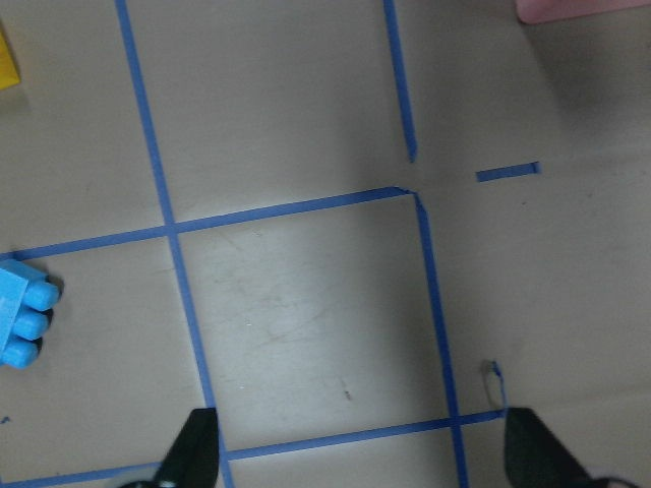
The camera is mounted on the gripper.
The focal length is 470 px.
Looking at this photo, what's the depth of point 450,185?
44.7 centimeters
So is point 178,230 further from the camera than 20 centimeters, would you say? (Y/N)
Y
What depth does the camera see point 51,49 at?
43.5 centimeters
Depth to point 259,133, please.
44.3 centimeters
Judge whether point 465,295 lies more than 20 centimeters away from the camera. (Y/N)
Y
